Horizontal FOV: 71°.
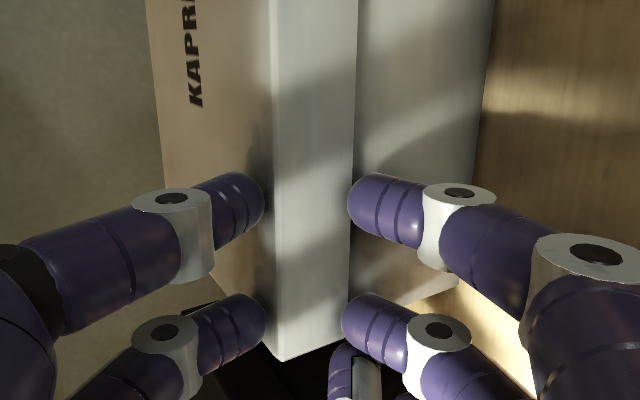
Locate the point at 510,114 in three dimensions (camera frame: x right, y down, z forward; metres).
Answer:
(0.092, -0.041, 0.216)

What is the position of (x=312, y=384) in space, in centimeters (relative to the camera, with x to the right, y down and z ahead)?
(-0.5, 12.8, 31.0)

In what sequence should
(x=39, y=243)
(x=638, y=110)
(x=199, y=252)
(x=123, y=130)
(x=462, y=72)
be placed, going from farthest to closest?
1. (x=123, y=130)
2. (x=462, y=72)
3. (x=638, y=110)
4. (x=199, y=252)
5. (x=39, y=243)

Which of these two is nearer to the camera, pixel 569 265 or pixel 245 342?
pixel 569 265

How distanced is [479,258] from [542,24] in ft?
0.405

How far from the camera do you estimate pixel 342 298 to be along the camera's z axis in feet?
0.688

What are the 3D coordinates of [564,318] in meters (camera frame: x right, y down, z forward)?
(0.050, 0.024, 0.092)

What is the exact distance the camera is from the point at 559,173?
0.657 ft

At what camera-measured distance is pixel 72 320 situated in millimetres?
115

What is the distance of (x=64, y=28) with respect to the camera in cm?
40.3

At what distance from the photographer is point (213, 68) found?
21.4cm

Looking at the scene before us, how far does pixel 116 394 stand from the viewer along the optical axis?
0.146 meters

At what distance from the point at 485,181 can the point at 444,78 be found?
6.1 centimetres

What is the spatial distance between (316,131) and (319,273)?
6.4 cm

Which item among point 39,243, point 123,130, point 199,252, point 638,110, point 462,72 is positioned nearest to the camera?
point 39,243

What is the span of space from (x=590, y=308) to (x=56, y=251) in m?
0.125

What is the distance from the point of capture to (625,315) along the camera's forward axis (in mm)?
85

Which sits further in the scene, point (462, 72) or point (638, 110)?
point (462, 72)

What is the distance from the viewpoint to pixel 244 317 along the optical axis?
194 millimetres

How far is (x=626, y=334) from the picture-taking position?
8.0 centimetres

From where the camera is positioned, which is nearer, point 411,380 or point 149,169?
point 411,380

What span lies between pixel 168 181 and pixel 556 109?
264 millimetres

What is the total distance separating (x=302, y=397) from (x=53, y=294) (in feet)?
0.738
